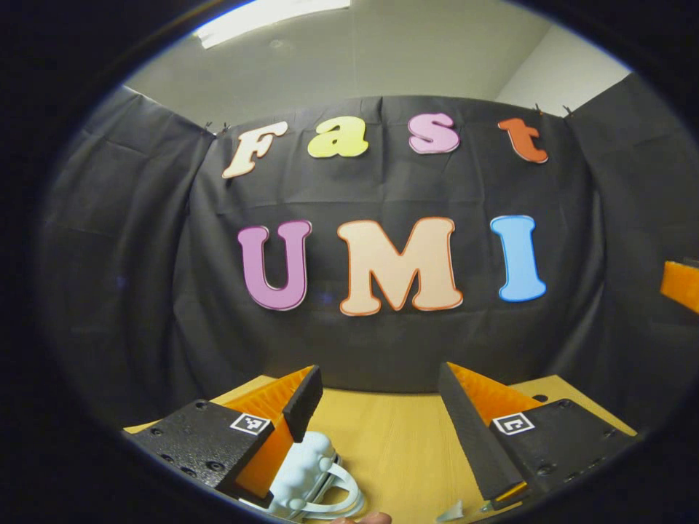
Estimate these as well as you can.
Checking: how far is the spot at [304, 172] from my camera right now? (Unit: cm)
Roughly 78.1 centimeters.
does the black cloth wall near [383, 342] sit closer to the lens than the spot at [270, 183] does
Yes.
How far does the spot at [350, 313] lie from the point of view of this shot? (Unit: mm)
Roughly 668 millimeters.
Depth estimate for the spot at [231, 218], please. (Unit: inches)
Roughly 32.7 inches.
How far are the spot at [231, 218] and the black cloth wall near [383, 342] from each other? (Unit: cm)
Roughly 75.5 centimeters.
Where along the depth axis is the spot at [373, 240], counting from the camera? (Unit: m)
Roughly 0.651 meters.
